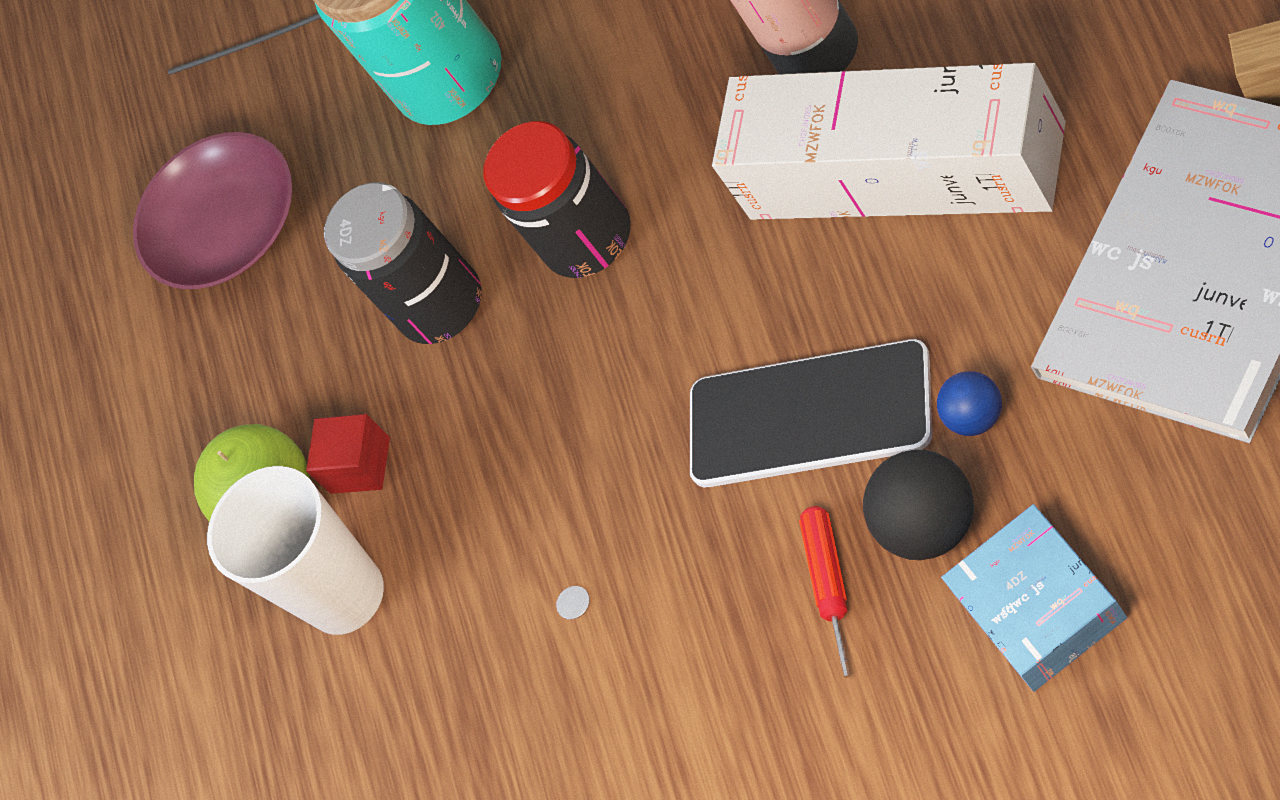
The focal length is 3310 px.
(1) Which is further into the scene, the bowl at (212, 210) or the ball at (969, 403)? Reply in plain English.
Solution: The bowl lies farther out.
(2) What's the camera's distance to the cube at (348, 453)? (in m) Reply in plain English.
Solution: Roughly 2.16 metres from the viewpoint.
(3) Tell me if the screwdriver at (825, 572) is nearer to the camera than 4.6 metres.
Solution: yes
